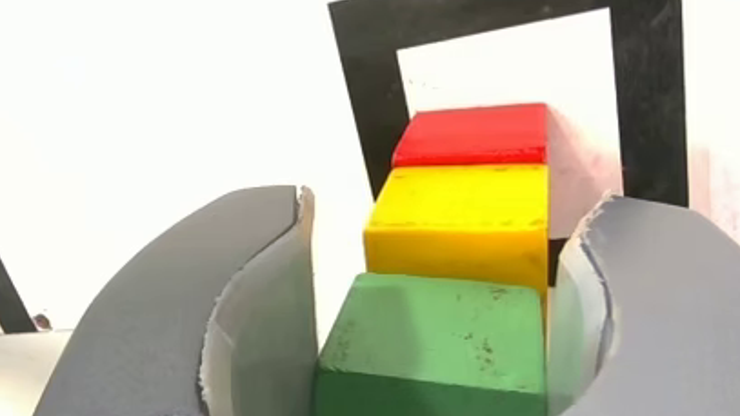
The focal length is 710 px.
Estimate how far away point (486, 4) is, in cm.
20.5
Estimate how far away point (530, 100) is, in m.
0.215
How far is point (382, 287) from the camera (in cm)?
14.2
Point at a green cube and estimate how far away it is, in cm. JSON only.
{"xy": [430, 378], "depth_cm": 11.5}
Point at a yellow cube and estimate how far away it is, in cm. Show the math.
Position in the image: (446, 222)
Edges: (364, 230), (546, 234)
Size in pixels = √((546 − 364)² + (234 − 230)²) = 182 px
True size ≈ 3.6 cm
Distance from the camera = focal length × true size ÷ size in pixels = 710 × 3.6 ÷ 182 = 14.0 cm
